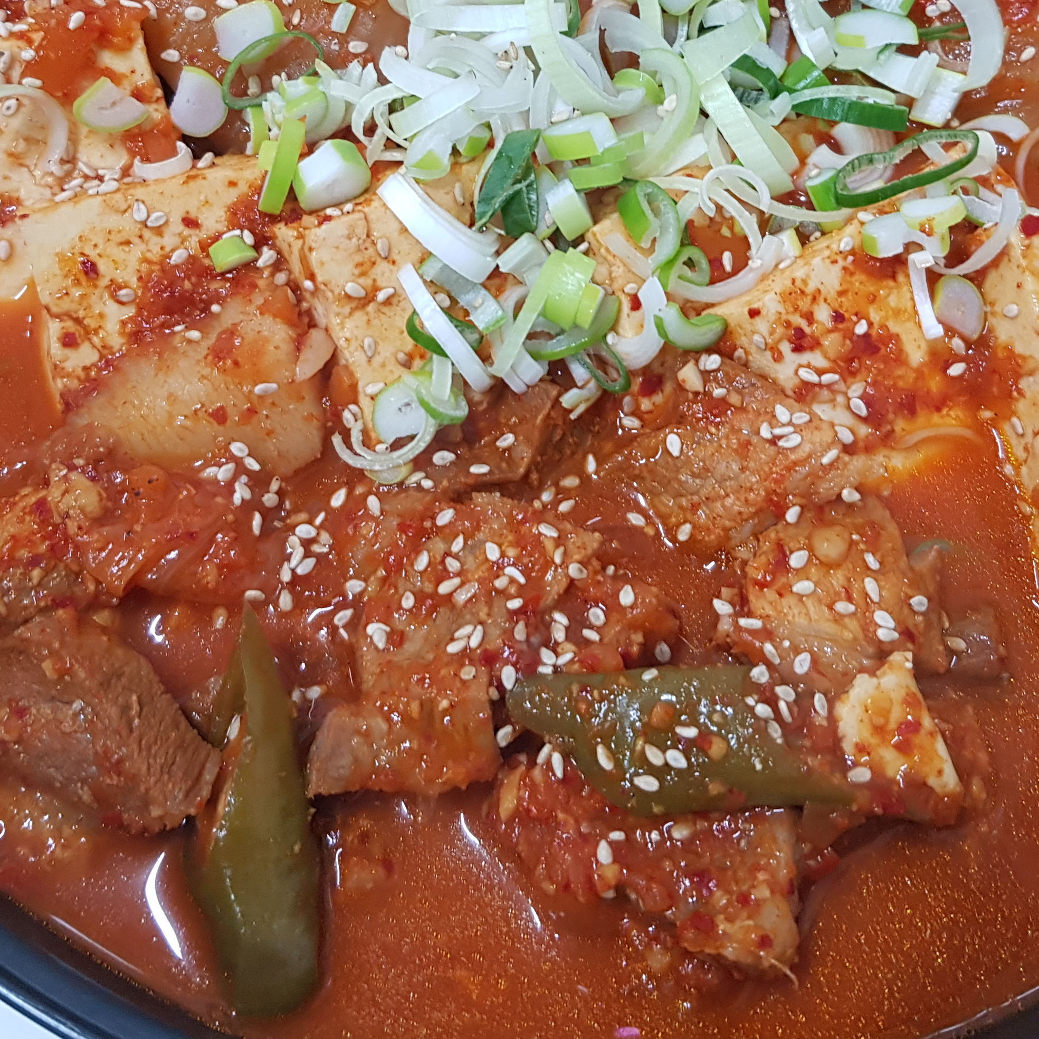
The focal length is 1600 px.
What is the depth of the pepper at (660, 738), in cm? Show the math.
Edges: (508, 694), (852, 801)
True size ≈ 4.6 cm
Apparent size = √((852 − 508)² + (801 − 694)²) = 360 px
Depth = focal length × true size / apparent size = 1600 × 4.6 / 360 = 20.4 cm
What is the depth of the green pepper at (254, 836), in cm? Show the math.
Edges: (254, 611), (254, 1016)
True size ≈ 5.1 cm
Apparent size = 1016 − 611 = 405 px
Depth = focal length × true size / apparent size = 1600 × 5.1 / 405 = 20.1 cm
